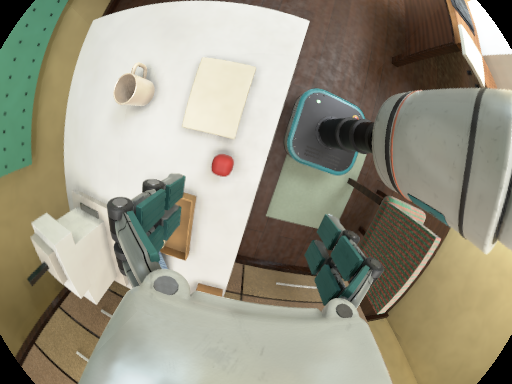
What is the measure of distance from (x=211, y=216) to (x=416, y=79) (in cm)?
197.4

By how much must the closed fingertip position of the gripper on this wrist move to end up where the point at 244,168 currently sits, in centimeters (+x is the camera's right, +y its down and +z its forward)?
(-2.5, -8.4, 29.9)

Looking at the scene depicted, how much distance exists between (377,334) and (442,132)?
337.1 centimetres

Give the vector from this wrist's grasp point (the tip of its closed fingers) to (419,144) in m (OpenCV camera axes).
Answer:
(0.294, -0.108, 0.062)

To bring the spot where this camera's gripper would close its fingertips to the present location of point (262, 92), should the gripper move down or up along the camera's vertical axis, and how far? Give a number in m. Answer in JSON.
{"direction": "up", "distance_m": 0.264}

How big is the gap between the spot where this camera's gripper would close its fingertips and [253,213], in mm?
1174

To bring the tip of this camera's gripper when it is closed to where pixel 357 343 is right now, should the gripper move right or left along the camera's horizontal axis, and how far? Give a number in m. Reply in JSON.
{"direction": "right", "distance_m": 0.036}

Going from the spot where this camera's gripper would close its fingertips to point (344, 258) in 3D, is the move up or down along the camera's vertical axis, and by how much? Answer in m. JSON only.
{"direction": "down", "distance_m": 0.020}

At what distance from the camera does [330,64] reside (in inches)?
36.71

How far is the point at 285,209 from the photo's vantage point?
1291mm

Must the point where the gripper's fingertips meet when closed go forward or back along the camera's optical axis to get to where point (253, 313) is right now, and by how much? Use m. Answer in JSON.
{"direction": "back", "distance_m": 0.102}

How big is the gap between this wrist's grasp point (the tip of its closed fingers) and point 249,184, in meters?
0.317

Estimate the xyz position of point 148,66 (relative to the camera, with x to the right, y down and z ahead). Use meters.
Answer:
(-0.300, -0.350, 0.339)

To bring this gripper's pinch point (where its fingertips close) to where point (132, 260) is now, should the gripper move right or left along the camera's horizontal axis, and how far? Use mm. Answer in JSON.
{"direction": "left", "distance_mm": 42}

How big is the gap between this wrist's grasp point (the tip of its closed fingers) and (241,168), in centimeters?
31.2

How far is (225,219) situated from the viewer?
1.626 feet

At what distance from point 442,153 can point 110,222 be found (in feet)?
1.252

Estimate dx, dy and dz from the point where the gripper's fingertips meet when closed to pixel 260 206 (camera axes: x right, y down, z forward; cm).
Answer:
(3.7, 8.2, 114.7)

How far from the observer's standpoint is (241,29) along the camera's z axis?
0.316 metres

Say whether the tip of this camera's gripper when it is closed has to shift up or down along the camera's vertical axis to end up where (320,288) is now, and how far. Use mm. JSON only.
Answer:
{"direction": "down", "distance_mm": 49}
